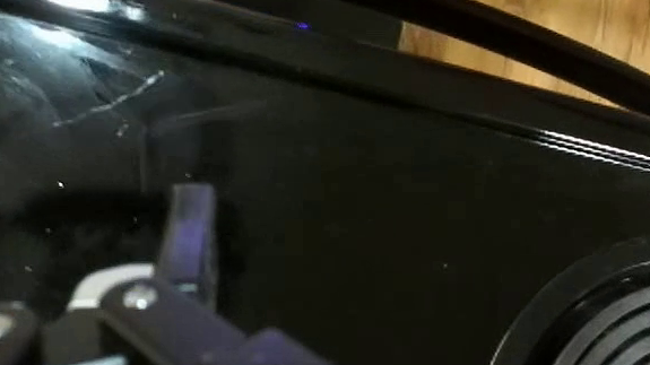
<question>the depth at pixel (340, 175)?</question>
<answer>40.0 cm</answer>
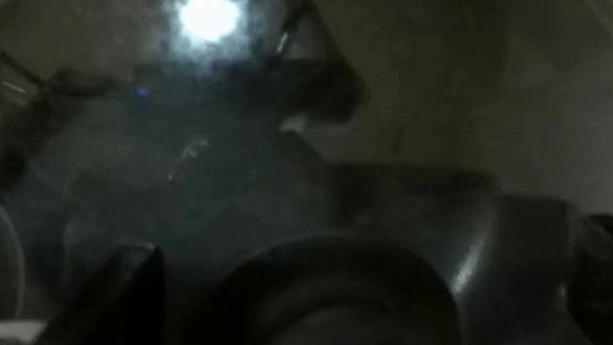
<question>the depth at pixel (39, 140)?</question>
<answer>16.8 cm</answer>
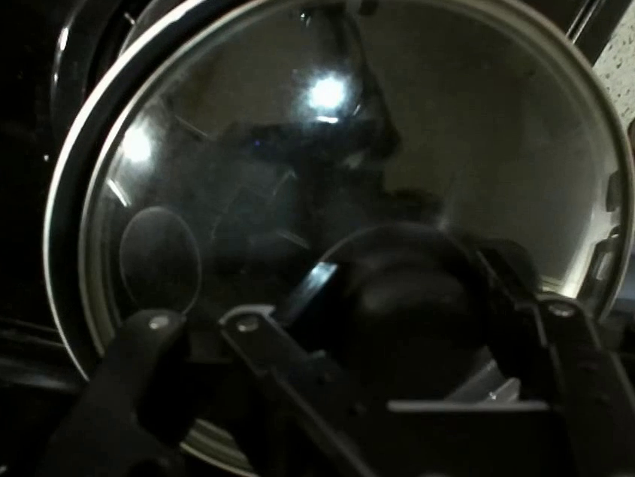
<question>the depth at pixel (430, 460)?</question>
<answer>7.5 cm</answer>
